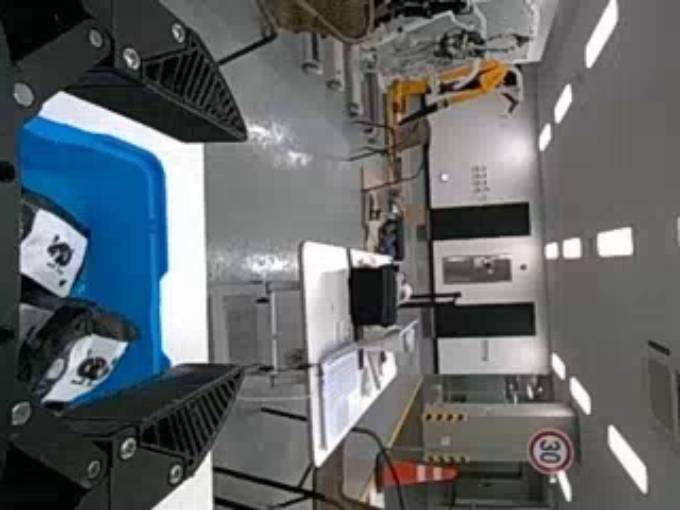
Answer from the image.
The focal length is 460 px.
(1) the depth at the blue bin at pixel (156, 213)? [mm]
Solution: I'd say 454 millimeters.
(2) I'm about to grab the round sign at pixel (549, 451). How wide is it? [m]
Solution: Approximately 0.454 meters.
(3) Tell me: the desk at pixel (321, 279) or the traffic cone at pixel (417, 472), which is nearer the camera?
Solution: Going with the desk.
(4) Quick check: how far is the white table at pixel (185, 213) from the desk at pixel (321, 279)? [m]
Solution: 0.722 meters
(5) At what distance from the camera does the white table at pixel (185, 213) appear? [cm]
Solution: The camera is 62.5 centimeters from the white table at pixel (185, 213).
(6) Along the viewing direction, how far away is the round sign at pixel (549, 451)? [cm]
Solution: I'd estimate 488.0 centimeters.
